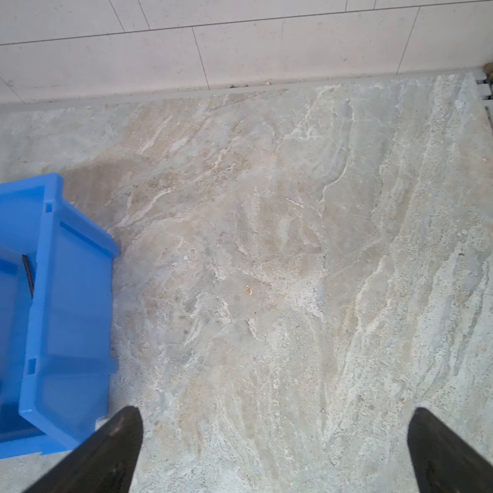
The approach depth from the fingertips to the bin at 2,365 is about 7 inches.
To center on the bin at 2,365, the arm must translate left.
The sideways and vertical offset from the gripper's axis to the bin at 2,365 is 13 inches left and 6 inches down.
